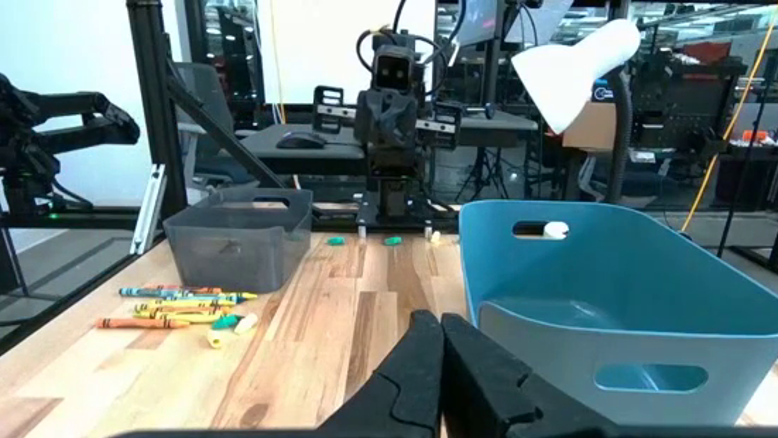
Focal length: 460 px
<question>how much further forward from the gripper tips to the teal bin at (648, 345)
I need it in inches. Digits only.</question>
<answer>4.5</answer>
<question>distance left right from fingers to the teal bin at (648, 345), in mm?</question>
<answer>right by 121</answer>
